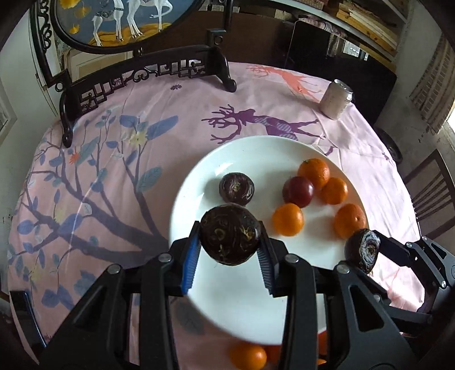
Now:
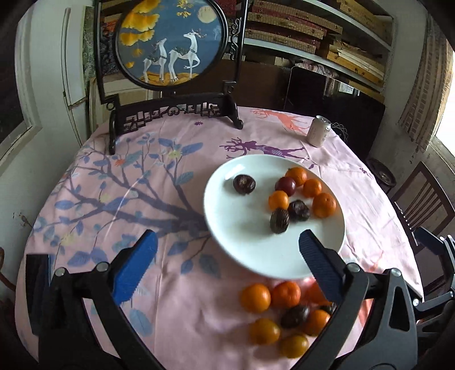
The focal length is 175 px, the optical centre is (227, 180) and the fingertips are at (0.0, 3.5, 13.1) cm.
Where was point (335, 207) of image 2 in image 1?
[365, 226]
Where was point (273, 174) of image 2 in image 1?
[281, 165]
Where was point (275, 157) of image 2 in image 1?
[282, 139]
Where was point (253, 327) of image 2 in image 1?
out of view
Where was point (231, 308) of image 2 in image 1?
[219, 365]
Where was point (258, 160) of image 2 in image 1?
[259, 145]
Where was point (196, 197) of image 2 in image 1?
[163, 214]
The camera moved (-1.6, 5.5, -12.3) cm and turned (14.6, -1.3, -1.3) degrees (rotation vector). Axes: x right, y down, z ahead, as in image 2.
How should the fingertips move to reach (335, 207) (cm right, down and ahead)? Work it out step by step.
Match in image 1: (365, 226)
Lens distortion: too large to triangulate
Depth by eye ≈ 27.3 cm
Right of the camera ≈ 19.8 cm
Down from the camera ≈ 4.8 cm
Offset = (right, down, depth) - fingertips = (19.8, 4.8, 27.3) - (0.0, 3.5, 13.1) = (19.8, 1.3, 14.2) cm
Between the fingers? no
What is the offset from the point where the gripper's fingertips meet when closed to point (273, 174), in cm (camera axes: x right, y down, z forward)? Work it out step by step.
Match in image 1: (281, 165)
Lens distortion: small
With the camera's turn undone = (281, 165) rotated by (-14.6, 1.3, 1.3) degrees = (286, 211)
Shift in y = 211 - 174 = 37 px
Pixels from centre = 211 - 180 = 31 px
Depth = (focal length * move down - pixels from centre * move ahead) / shift = (175 * 5.5 - 31 * (-12.3)) / 37 = (962.5 - (-381.3)) / 37 = 1343.8 / 37 = 36.3 cm
Right of the camera ≈ 9.9 cm
Down from the camera ≈ -1.4 cm
Offset = (right, down, depth) - fingertips = (9.9, -1.4, 36.3) - (0.0, 3.5, 13.1) = (9.9, -4.9, 23.2) cm
Between the fingers? no
